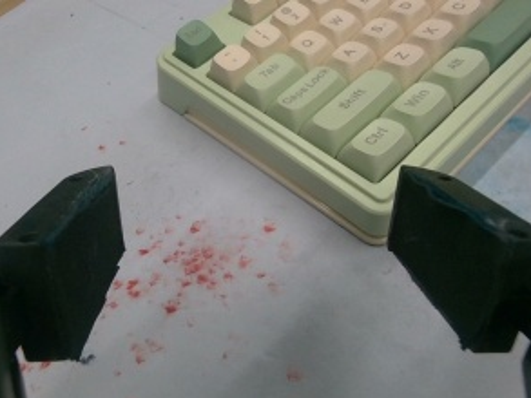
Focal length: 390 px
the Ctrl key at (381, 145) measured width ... 0.02 meters
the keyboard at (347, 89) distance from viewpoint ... 0.15 meters
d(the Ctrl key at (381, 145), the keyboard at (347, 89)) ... 0.03 meters
